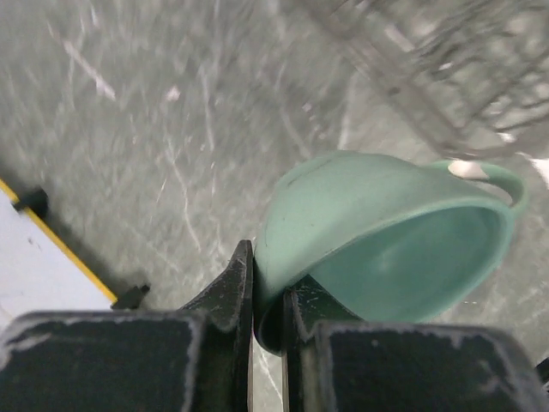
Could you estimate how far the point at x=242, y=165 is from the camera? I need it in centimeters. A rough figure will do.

33 centimeters.

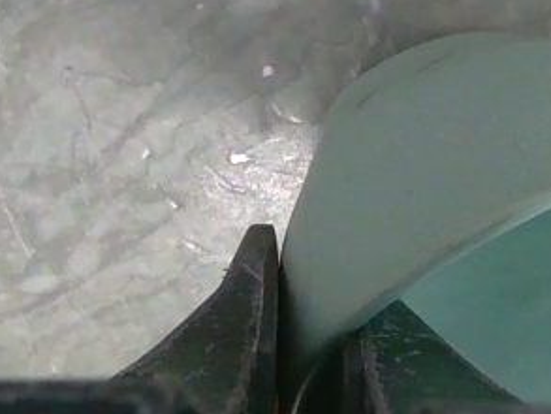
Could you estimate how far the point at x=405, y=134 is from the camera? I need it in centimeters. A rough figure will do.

11 centimeters.

